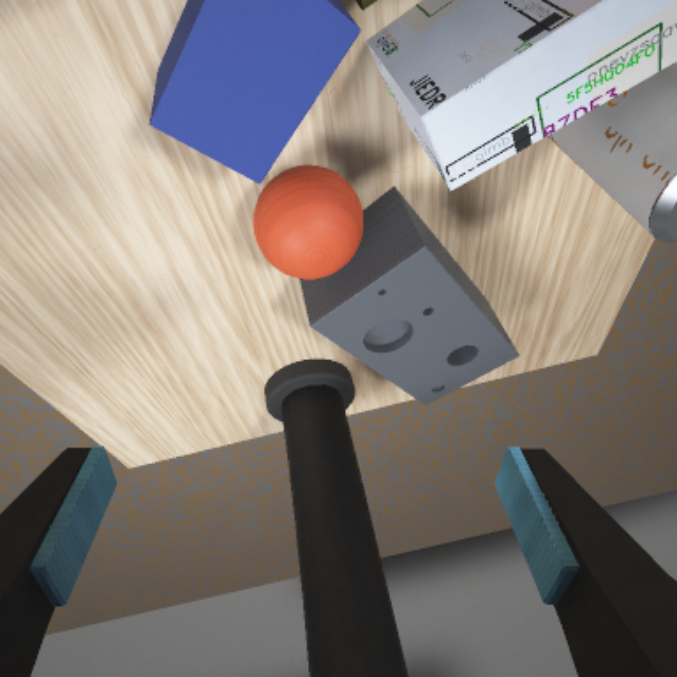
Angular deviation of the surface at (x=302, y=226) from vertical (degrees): 54
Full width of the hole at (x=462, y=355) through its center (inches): 1.0
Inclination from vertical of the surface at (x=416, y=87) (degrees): 0
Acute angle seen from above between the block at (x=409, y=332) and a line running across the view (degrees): 52
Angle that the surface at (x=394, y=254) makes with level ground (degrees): 89
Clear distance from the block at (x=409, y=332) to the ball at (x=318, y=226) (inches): 0.3
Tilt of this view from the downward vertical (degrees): 51
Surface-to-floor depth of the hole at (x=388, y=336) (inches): 0.3
